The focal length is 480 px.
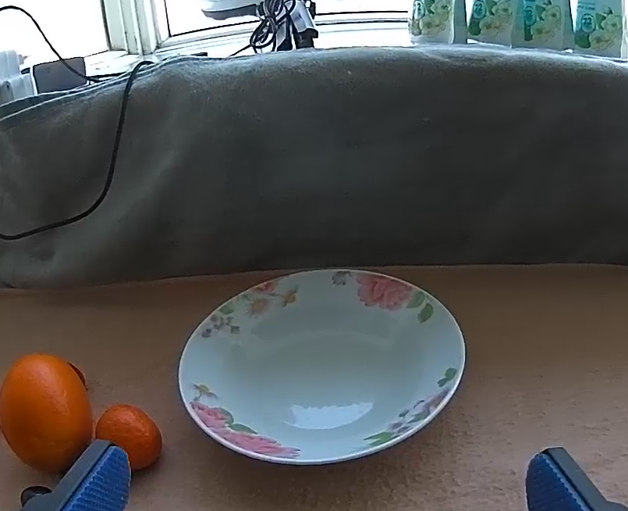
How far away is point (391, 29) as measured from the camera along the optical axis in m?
0.933

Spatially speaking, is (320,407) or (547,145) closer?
(320,407)

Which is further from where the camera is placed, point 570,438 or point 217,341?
point 217,341

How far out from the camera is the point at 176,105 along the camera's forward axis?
1.136ft

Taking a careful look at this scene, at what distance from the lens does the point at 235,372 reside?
1.018 feet

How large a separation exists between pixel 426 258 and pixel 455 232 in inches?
1.32

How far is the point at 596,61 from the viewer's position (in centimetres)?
30.3

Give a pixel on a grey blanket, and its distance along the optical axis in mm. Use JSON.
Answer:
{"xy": [321, 162], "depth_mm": 353}

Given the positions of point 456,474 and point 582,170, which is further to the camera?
point 582,170

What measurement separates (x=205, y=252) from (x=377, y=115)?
6.98 inches

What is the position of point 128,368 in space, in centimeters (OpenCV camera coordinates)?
(-14.3, 8.3, 34.2)

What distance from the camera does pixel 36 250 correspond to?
1.399ft

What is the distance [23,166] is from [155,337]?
199 millimetres

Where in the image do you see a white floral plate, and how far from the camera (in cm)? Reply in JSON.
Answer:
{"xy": [321, 365], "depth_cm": 31.8}

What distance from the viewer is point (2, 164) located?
1.224 feet

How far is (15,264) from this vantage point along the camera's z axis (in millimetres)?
441

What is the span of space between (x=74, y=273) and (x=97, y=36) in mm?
818

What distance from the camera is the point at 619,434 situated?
23.6 cm

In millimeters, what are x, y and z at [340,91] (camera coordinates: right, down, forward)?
(18, -116, 328)
